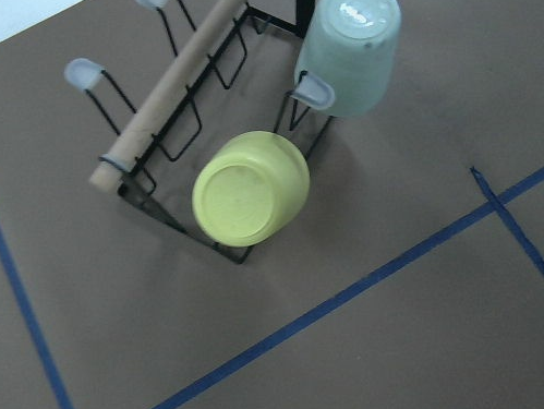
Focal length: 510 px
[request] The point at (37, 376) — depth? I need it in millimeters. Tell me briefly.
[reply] In camera coordinates, the point at (37, 376) has a depth of 432 millimeters.
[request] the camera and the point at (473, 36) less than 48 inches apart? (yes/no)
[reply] yes
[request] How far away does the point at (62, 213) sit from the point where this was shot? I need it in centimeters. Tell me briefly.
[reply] From the lens, the point at (62, 213) is about 46.8 centimeters away.
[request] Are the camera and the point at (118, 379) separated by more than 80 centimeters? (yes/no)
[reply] no
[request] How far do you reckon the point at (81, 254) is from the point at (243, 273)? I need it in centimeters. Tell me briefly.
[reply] The distance separating the point at (81, 254) and the point at (243, 273) is roughly 14.8 centimeters.
